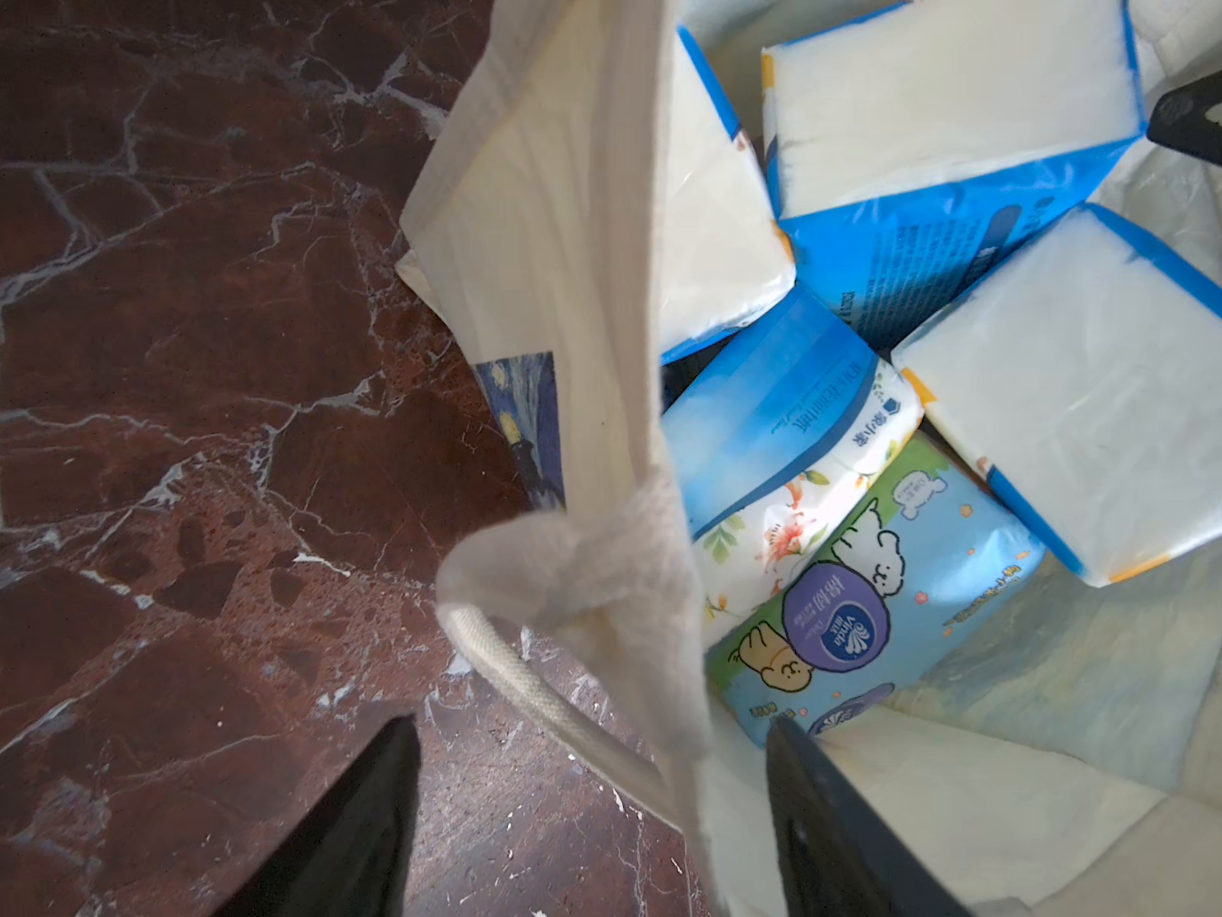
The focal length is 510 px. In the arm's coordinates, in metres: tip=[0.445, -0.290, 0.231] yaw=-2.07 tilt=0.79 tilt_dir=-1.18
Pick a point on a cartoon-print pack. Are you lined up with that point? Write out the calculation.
Cartoon-print pack: at (929, 555)
Going straight down, the gripper lands at: (383, 602)
Error right in the picture ~ 0.146 m
Error up in the picture ~ 0.027 m
Picture right, in the arm's axes = (cos(yaw), sin(yaw)) = (cos(-2.07), sin(-2.07)) = (-0.479, -0.878)
Picture up, in the arm's axes = (-sin(yaw), cos(yaw)) = (0.878, -0.479)
Move = error right * picture right + error up * picture up = 0.146 * (-0.479, -0.878) + 0.027 * (0.878, -0.479) = (-0.046, -0.141) m
Target = tip + move = (0.445, -0.290) + (-0.046, -0.141) = (0.399, -0.431) m
Length of the move = sqrt((-0.046)**2 + (-0.141)**2) = 0.148 m
Lined up (within 0.02 m)? 0.148 >= 0.02, so no
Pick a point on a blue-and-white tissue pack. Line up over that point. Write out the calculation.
Blue-and-white tissue pack: at (949, 116)
Going straight down, the gripper lands at: (383, 602)
Error right in the picture ~ 0.105 m
Error up in the picture ~ 0.146 m
Picture right, in the arm's axes = (cos(yaw), sin(yaw)) = (cos(-2.07), sin(-2.07)) = (-0.479, -0.878)
Picture up, in the arm's axes = (-sin(yaw), cos(yaw)) = (0.878, -0.479)
Move = error right * picture right + error up * picture up = 0.105 * (-0.479, -0.878) + 0.146 * (0.878, -0.479) = (0.078, -0.162) m
Target = tip + move = (0.445, -0.290) + (0.078, -0.162) = (0.523, -0.452) m
Length of the move = sqrt(0.078**2 + (-0.162)**2) = 0.180 m
Already lined up (within 0.02 m)? 0.180 >= 0.02, so no
